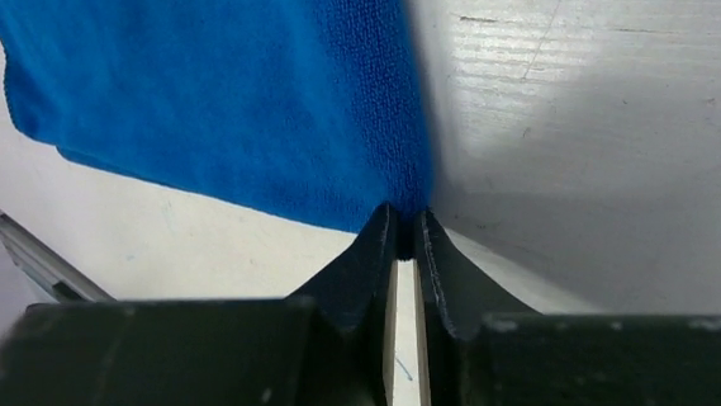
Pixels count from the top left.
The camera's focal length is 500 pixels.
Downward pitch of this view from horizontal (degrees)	37
